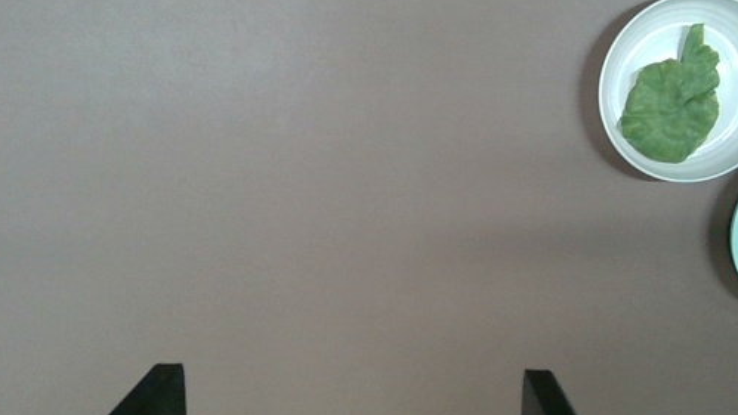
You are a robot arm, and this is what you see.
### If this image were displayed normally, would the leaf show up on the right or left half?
right

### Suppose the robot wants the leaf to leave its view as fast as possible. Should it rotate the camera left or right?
left

